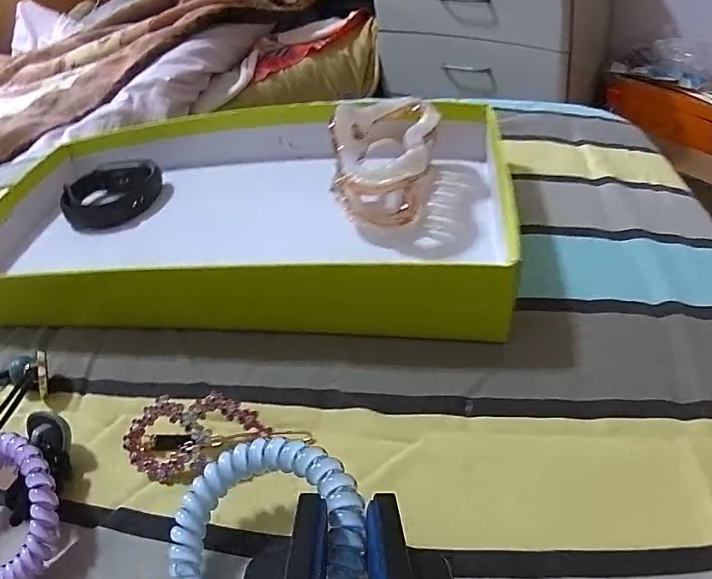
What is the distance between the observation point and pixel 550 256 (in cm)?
21.4

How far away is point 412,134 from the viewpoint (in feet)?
0.780

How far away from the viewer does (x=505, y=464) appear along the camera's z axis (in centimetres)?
14.1

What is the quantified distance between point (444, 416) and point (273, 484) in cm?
5.6

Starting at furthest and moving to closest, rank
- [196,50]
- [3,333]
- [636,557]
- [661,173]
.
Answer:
[196,50] > [661,173] > [3,333] > [636,557]

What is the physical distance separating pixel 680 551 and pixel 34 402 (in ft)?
0.749

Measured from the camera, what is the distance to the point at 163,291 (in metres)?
0.182

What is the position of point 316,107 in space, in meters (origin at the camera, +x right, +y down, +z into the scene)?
(-0.021, -0.103, 0.286)

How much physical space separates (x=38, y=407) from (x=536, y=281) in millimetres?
202

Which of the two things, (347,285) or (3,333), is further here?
(3,333)

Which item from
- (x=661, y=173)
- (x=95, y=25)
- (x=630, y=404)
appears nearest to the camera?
(x=630, y=404)

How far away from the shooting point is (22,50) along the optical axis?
5.106ft

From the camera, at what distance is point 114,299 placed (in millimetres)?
190

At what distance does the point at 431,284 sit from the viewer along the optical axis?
0.165 meters

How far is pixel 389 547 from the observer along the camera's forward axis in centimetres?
8.9

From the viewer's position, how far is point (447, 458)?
0.145m

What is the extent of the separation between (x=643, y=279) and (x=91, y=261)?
256 millimetres

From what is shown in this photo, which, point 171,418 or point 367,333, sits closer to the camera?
point 171,418

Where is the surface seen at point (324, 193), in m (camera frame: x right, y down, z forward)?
(-0.016, -0.049, 0.266)

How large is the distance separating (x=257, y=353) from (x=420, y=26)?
92.3 centimetres

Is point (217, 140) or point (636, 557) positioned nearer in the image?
point (636, 557)

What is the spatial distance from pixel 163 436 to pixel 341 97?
3.088 ft

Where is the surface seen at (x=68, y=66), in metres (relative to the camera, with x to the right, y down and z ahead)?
(-0.677, -0.570, 1.064)
